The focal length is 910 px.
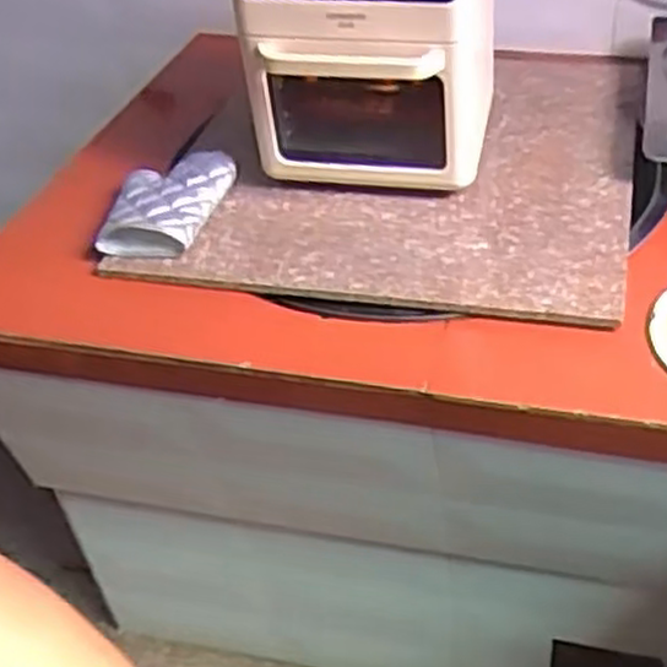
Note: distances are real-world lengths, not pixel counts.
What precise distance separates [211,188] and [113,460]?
36.4cm

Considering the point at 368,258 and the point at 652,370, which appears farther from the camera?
the point at 368,258

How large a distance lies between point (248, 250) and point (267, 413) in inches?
7.73

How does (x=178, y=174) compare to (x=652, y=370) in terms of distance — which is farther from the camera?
(x=178, y=174)

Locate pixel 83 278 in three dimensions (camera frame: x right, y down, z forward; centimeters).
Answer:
(-45.5, -10.1, 173.0)

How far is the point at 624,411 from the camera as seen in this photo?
85.9 centimetres

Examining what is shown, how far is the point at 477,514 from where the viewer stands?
3.496 ft

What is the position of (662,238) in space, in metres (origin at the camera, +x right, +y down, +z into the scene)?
(0.381, -0.110, 1.021)

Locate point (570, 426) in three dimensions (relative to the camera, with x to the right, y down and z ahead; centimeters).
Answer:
(23.3, 9.1, 87.9)

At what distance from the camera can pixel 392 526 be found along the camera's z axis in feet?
3.78

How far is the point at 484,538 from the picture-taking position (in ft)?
3.65

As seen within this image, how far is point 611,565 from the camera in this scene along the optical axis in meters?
1.09

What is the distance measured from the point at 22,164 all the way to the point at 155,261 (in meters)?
0.95

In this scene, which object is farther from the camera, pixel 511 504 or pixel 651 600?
pixel 651 600

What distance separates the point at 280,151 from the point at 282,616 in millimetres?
725

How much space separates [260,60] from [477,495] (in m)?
0.55

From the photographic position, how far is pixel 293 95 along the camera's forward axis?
1.17 metres

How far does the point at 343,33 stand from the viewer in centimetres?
97.4

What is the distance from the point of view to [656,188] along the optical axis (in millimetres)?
1077

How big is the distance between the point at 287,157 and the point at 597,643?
779 millimetres

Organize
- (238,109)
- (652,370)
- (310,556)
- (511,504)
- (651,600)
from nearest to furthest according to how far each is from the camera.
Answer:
1. (652,370)
2. (511,504)
3. (651,600)
4. (310,556)
5. (238,109)

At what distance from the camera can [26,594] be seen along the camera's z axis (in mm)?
472

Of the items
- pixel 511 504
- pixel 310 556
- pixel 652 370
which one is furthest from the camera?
pixel 310 556
